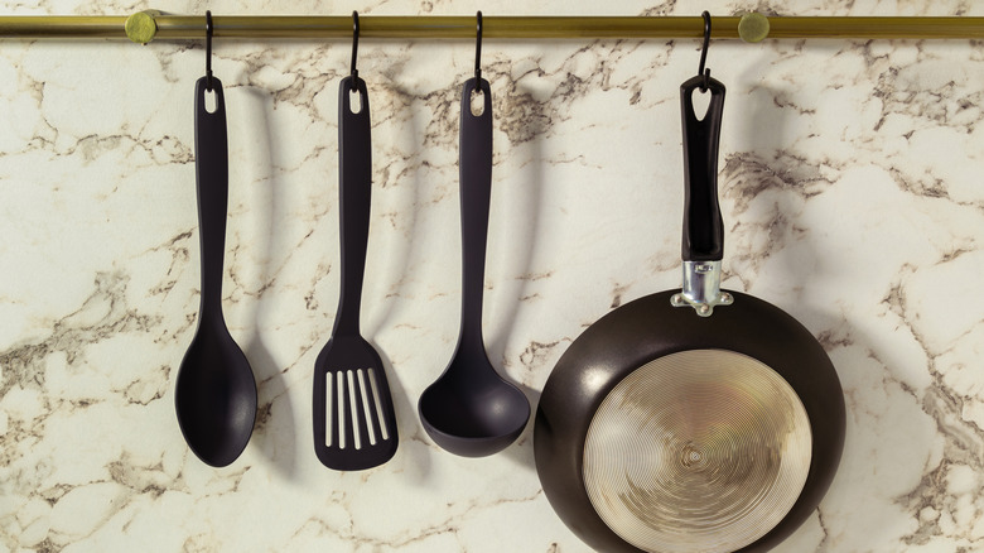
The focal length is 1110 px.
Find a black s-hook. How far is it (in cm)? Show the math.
Location: (705, 52)
Opposite edges: (703, 91), (707, 11)
Span in pixels = sqrt((707 - 703)**2 + (91 - 11)**2) = 80 px
Physical span ~ 6.2 cm
Depth = focal length * physical span / span in pixels = 1110 * 6.2 / 80 = 86.0 cm
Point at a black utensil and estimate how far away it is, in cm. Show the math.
Location: (347, 352)
Opposite edges: (351, 76), (351, 470)
Span in pixels = 470 - 76 = 394 px
Physical span ~ 32.1 cm
Depth = focal length * physical span / span in pixels = 1110 * 32.1 / 394 = 90.4 cm
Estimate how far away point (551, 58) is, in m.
0.90
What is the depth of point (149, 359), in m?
0.92
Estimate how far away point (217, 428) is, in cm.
91.2
